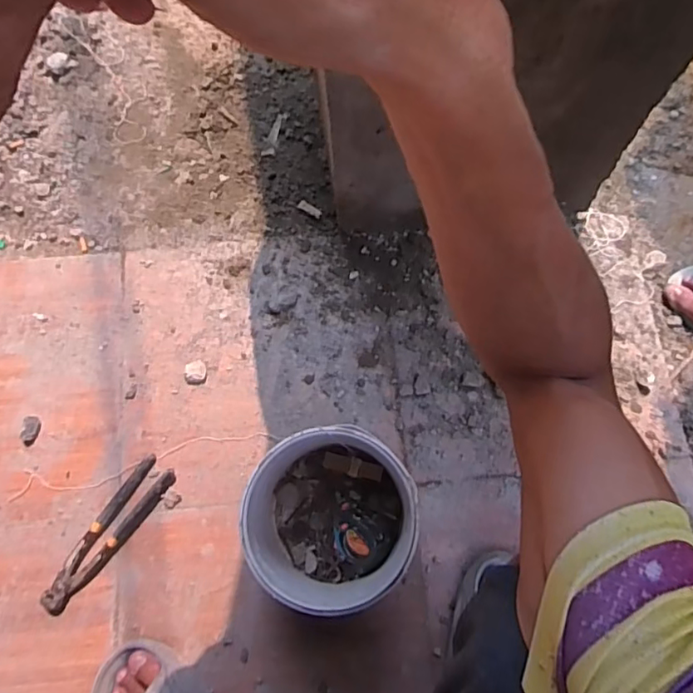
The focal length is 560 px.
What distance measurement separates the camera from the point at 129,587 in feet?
2.415

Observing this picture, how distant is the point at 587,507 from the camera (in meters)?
0.266

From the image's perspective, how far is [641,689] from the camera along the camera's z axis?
0.732 ft

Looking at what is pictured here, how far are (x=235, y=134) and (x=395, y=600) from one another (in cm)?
74.7

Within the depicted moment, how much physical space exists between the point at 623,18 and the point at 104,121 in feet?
2.401

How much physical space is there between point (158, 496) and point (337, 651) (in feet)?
1.021

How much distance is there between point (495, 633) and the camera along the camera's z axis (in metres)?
0.297

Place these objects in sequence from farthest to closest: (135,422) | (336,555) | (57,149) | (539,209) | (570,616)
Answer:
(57,149) → (135,422) → (336,555) → (570,616) → (539,209)

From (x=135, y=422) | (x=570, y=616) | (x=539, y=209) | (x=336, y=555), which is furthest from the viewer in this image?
(x=135, y=422)

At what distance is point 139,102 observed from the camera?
888 millimetres

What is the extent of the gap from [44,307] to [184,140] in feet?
1.121

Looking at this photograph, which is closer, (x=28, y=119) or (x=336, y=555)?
(x=336, y=555)

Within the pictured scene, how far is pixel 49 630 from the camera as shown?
721 millimetres

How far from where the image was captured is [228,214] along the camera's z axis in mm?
890

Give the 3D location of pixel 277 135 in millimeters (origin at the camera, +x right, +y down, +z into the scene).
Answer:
(-111, -343, 907)

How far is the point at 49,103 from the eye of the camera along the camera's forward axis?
897 millimetres

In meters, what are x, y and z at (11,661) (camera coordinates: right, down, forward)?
(-0.427, 0.401, 0.712)

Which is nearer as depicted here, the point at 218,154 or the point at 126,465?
the point at 126,465

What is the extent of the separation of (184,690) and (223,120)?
0.817m

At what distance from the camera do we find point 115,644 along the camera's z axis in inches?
28.21

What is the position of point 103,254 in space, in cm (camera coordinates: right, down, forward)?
(-38.2, -14.4, 87.9)

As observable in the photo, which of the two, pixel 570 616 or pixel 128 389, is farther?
pixel 128 389

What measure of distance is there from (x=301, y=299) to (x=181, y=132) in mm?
339
